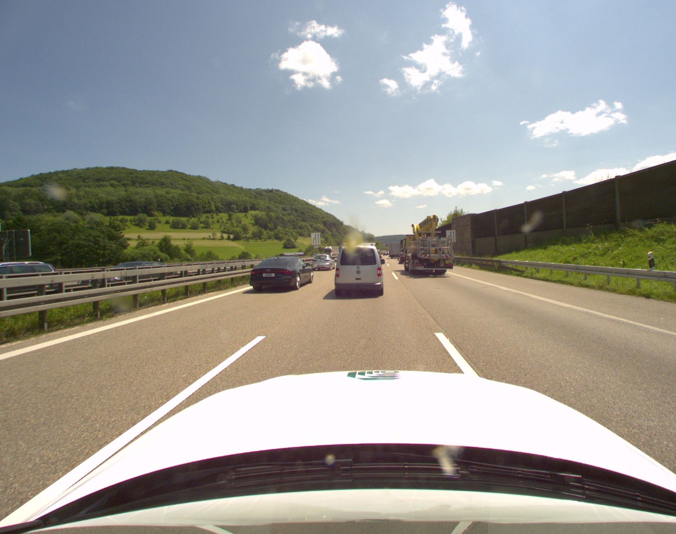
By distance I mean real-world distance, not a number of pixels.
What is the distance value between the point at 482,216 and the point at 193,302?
3341 centimetres

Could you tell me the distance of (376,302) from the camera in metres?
9.59

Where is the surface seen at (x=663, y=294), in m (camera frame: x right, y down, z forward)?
(9.52, 0.83, 8.49)

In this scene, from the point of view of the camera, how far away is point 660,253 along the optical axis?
12716 mm

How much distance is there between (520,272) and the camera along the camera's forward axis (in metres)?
18.1

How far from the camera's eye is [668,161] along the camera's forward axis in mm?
14312

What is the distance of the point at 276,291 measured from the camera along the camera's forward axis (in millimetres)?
13374

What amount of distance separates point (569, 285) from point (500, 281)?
10.3 ft

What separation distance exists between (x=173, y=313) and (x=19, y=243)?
86.9ft

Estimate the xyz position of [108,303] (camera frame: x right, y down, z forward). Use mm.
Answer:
(-6768, 1035, 10283)

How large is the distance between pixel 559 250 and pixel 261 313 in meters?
21.1

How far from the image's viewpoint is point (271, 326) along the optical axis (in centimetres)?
702

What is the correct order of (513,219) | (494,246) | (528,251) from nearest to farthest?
(528,251) < (513,219) < (494,246)

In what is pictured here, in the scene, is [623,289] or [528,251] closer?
[623,289]

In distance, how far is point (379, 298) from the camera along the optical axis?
10557 mm

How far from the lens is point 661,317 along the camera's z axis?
629cm

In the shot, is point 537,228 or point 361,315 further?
point 537,228

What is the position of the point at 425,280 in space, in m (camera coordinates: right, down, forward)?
(4.77, 0.69, 16.95)

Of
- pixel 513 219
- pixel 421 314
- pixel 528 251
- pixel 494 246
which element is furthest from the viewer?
pixel 494 246

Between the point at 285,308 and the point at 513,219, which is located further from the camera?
the point at 513,219

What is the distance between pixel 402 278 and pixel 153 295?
1211 centimetres

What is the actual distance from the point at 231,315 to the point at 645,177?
2182 centimetres

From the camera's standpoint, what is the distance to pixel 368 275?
34.7ft
